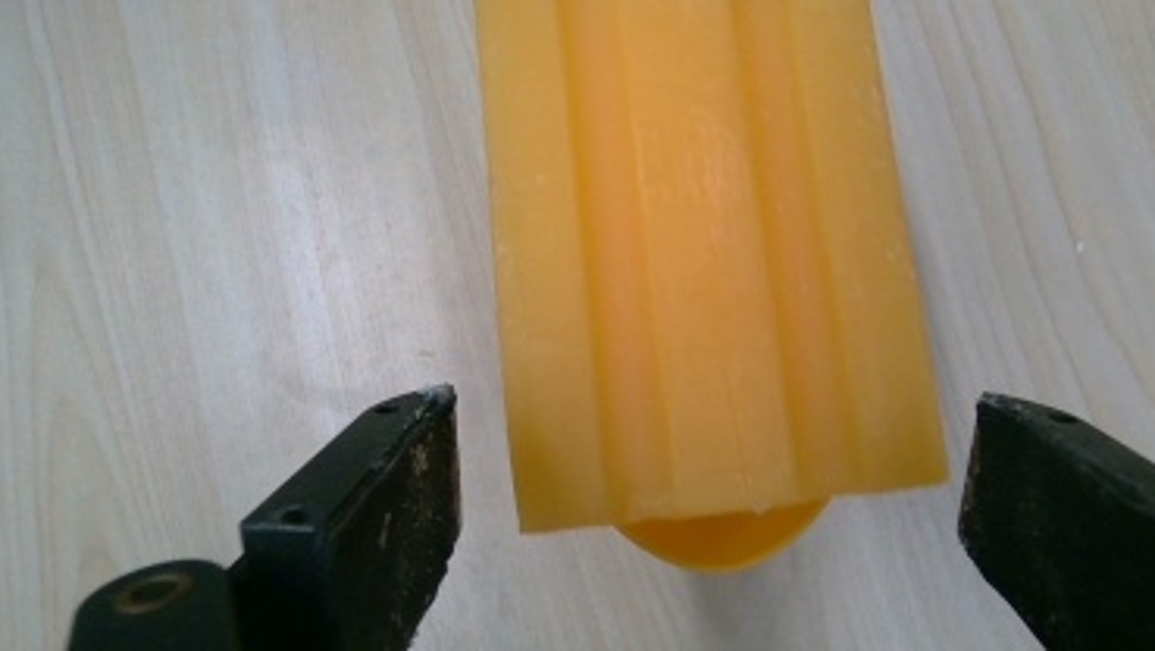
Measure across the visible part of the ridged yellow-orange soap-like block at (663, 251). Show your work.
Real size ≈ 6.9 cm
Opposite edges: (496, 268), (904, 227)
Apparent size = √((904 − 496)² + (268 − 227)²) = 410 px
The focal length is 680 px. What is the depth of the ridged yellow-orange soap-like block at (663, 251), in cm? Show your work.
Depth = focal length × real size / apparent size = 680 × 6.9 / 410 = 11.4 cm
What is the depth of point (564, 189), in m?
0.116
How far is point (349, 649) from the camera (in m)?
0.066
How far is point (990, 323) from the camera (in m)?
0.201
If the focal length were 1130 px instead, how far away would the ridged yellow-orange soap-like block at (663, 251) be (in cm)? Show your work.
Depth = focal length × real size / apparent size = 1130 × 6.9 / 410 = 19.0 cm
